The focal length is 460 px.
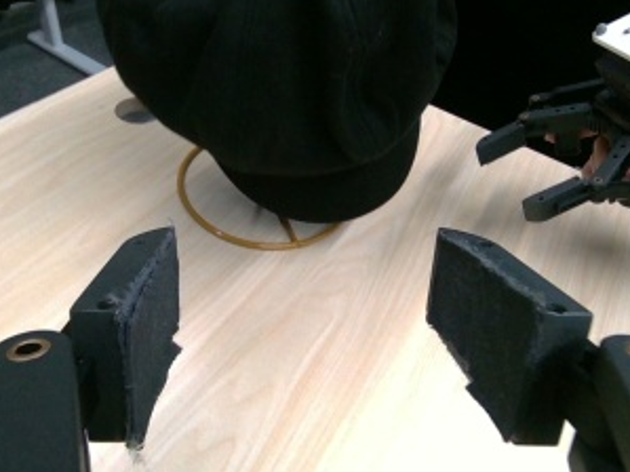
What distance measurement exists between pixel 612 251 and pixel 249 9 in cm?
40.7

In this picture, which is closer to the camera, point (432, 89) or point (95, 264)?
point (432, 89)

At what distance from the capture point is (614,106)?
1.172 feet

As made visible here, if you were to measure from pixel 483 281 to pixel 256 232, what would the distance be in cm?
31.1

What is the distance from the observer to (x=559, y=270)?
425 millimetres

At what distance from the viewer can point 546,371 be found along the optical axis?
75 mm

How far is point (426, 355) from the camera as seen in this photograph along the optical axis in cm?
34.2

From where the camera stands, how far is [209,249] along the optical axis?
1.199ft

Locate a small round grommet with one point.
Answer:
(133, 108)

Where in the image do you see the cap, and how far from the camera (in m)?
[283, 74], 0.232 m

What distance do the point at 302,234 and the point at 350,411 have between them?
152mm

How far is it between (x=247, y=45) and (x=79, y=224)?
22.2 cm

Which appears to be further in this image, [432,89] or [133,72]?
[432,89]

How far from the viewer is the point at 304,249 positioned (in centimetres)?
38.5

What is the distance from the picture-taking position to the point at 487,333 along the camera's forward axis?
8.5 cm

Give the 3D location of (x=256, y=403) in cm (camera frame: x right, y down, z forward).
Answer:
(-3.8, 10.7, 29.1)

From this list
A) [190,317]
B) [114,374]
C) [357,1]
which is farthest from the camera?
[190,317]

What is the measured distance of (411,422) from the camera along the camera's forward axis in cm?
30.6

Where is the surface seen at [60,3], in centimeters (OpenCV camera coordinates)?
(-116.4, -106.7, 195.6)
